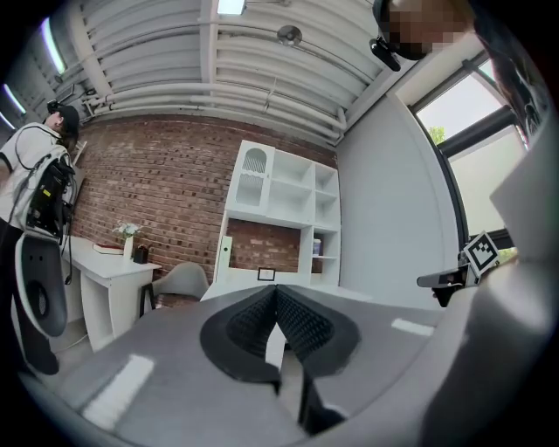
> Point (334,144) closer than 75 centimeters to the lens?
No
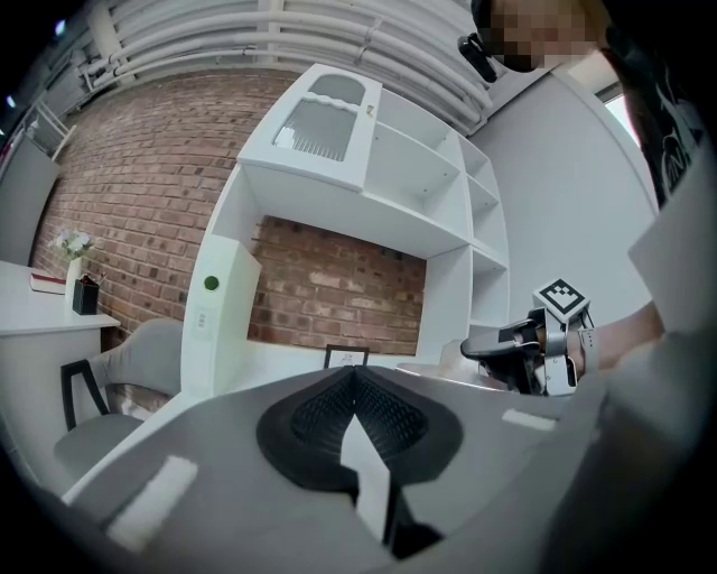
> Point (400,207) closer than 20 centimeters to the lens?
No
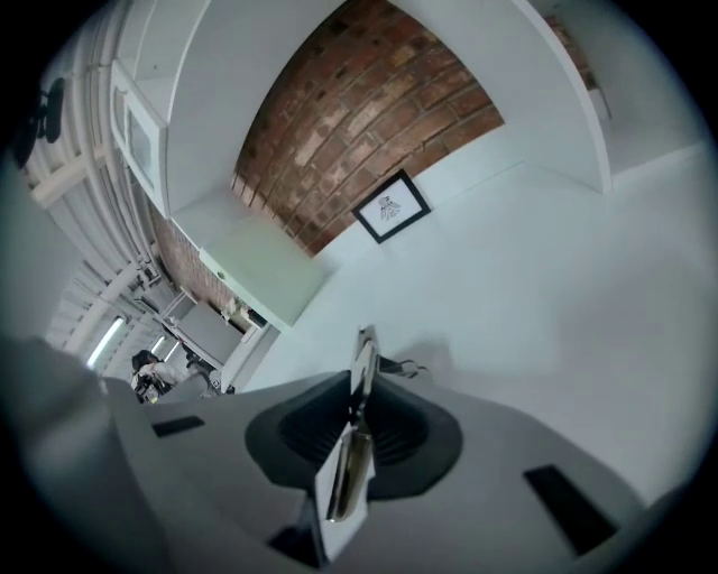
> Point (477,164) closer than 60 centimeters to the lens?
Yes
